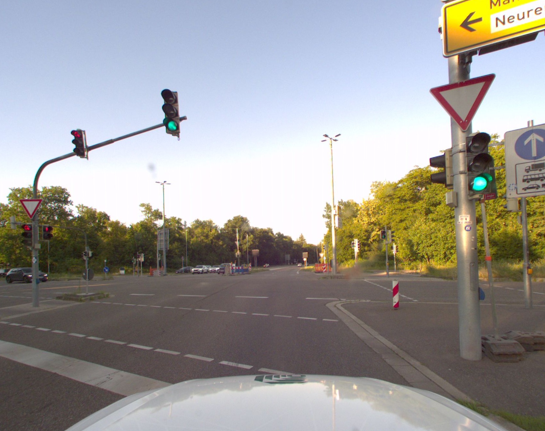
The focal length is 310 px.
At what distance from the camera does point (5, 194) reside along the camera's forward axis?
6585 centimetres

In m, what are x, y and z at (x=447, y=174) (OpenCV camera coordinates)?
(2.77, -0.62, 5.06)

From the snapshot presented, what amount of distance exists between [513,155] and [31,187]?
278ft

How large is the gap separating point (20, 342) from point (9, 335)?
114 cm

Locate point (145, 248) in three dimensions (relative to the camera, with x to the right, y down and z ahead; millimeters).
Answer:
(-27147, 7236, 66962)

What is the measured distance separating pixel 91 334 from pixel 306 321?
4.78 m

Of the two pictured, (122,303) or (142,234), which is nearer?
(122,303)

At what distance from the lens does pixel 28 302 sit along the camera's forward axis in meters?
13.1

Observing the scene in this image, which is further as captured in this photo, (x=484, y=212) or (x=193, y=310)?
(x=193, y=310)

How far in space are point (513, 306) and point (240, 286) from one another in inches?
492

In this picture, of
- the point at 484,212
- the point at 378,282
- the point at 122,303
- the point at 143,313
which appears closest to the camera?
the point at 484,212

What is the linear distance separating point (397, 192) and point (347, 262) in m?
14.3

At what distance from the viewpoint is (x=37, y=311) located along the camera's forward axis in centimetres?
1040

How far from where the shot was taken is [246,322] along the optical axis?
7.34 m

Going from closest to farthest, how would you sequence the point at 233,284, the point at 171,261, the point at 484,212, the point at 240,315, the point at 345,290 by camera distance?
1. the point at 484,212
2. the point at 240,315
3. the point at 345,290
4. the point at 233,284
5. the point at 171,261

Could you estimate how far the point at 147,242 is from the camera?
6513cm

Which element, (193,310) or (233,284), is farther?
(233,284)

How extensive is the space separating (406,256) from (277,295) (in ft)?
120

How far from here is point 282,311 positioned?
8.67 meters

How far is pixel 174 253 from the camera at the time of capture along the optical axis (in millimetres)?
77550

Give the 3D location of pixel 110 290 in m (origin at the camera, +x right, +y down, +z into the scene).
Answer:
(-9.70, 4.45, 18.43)

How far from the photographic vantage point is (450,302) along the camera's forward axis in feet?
30.9

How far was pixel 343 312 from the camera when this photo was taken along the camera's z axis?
27.7ft
